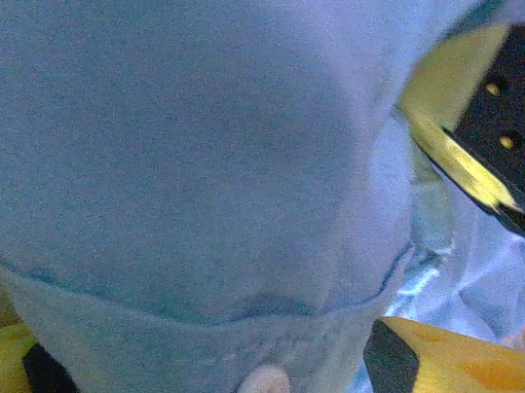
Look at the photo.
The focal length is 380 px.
(1) How far the fingers are from the plain light blue cloth shirt at <186, 187>? (Unit: centimetres) Round it.
Solution: The plain light blue cloth shirt at <186, 187> is 4 cm away.
